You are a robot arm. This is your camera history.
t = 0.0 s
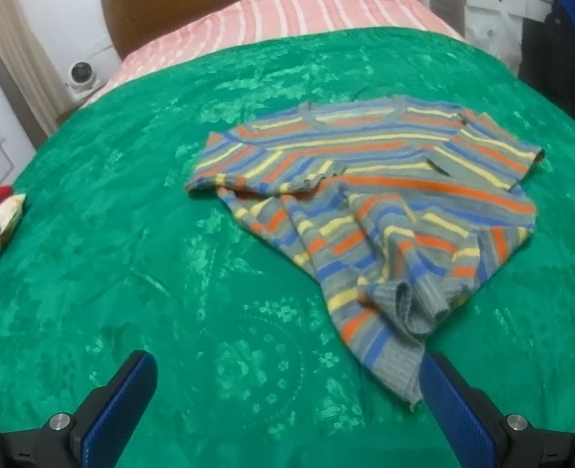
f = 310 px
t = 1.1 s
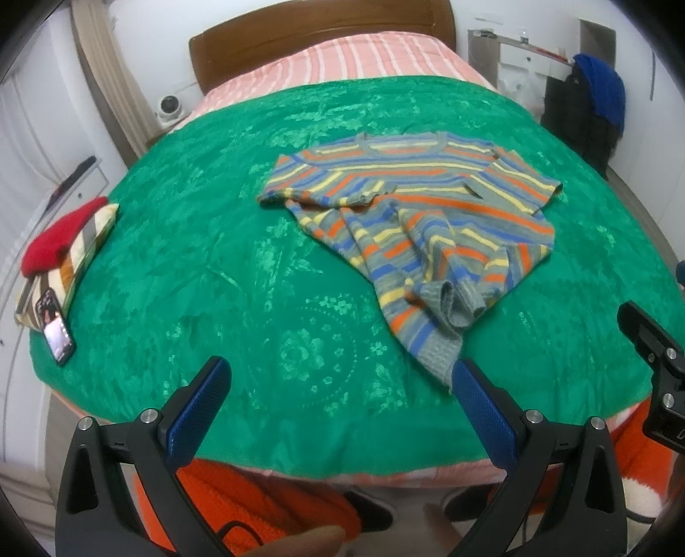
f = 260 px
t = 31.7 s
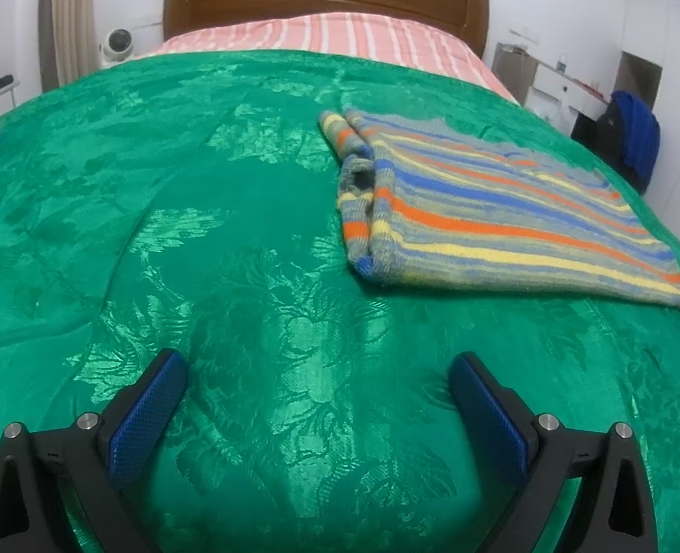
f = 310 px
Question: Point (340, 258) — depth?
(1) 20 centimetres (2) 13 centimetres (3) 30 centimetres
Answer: 2

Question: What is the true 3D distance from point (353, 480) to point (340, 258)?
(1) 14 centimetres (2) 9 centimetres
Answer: 2

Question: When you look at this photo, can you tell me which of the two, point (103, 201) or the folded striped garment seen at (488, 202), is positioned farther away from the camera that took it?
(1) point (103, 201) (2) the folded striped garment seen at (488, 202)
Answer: 2

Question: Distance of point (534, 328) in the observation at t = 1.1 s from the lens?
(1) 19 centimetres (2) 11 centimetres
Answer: 1

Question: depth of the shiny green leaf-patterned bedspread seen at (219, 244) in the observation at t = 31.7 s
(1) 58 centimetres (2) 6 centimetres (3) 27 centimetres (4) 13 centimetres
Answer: 4

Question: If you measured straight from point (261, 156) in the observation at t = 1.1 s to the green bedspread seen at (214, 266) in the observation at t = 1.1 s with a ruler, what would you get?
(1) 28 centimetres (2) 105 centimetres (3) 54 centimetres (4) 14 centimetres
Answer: 1

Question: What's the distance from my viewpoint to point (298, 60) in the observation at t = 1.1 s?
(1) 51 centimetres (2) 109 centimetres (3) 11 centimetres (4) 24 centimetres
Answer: 2

